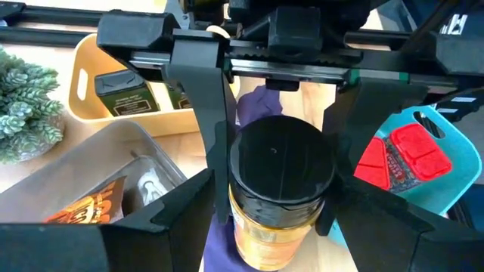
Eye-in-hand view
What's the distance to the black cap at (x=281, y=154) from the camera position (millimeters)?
The range from the camera to the black cap at (x=281, y=154) is 103 millimeters.
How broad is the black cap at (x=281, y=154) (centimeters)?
The real-world width of the black cap at (x=281, y=154) is close to 4.3 centimeters.
